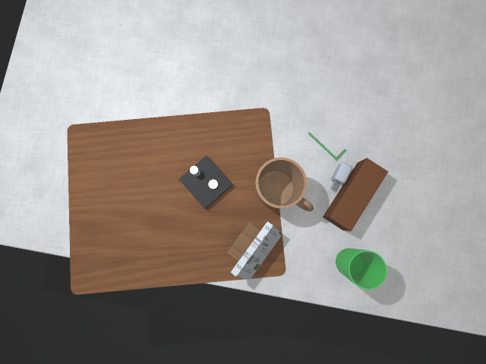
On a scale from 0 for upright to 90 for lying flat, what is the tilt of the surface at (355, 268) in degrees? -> 89
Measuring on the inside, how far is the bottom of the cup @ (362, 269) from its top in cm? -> 9
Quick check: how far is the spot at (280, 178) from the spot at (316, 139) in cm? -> 11
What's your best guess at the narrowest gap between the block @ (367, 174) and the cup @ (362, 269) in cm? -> 3
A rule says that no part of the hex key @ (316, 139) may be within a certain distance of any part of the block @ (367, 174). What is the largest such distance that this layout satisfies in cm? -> 3
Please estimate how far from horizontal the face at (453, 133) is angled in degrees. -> 0
